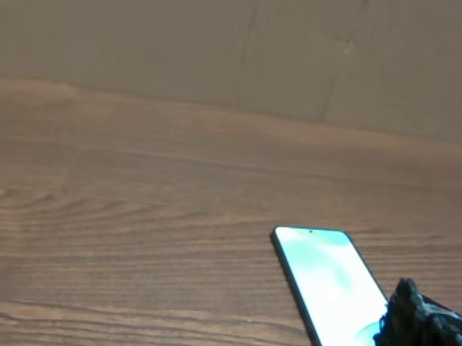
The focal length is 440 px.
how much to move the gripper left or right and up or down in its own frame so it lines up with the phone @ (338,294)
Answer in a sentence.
The alignment correction needed for the phone @ (338,294) in the gripper's frame is 119 mm to the right and 172 mm down.
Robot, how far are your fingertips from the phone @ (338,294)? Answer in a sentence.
The phone @ (338,294) is located 280 mm from the end effector's fingertips.
